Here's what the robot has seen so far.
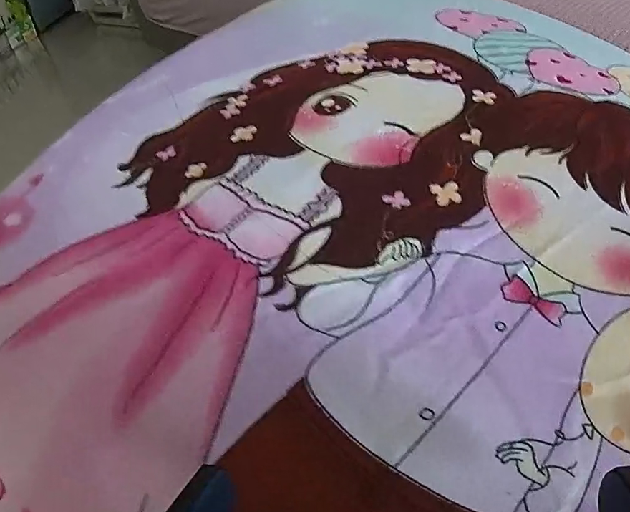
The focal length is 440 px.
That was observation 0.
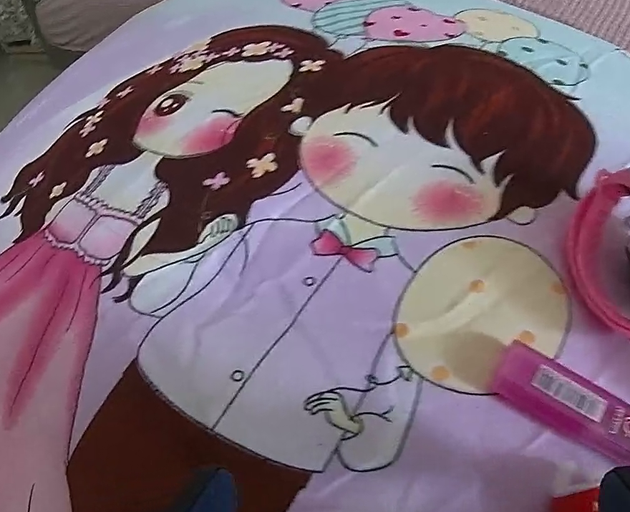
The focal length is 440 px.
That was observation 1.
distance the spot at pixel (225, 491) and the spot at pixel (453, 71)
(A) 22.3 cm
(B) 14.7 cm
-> (A)
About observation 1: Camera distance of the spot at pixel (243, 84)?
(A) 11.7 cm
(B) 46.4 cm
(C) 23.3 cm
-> (C)
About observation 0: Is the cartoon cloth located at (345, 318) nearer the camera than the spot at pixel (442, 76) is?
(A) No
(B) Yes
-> (B)
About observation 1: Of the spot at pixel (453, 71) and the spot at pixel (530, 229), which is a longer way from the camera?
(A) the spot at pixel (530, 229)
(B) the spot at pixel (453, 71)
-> (B)
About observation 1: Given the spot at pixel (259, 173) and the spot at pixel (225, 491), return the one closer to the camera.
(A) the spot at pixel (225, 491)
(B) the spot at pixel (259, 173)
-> (A)
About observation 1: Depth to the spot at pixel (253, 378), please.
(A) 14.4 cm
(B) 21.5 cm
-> (A)
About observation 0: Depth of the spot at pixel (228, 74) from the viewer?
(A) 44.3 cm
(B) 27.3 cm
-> (B)
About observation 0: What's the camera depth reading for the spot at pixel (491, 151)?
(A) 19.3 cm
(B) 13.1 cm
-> (A)
